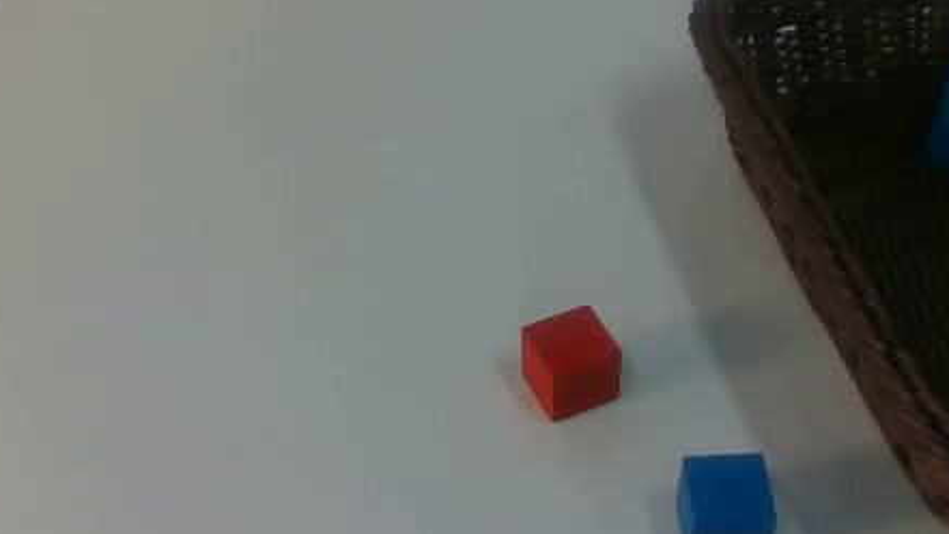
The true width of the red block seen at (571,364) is 4.1 cm.
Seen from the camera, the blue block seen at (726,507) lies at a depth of 45.1 cm.
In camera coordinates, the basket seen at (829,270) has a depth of 47.0 cm.
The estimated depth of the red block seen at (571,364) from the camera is 49.4 cm.
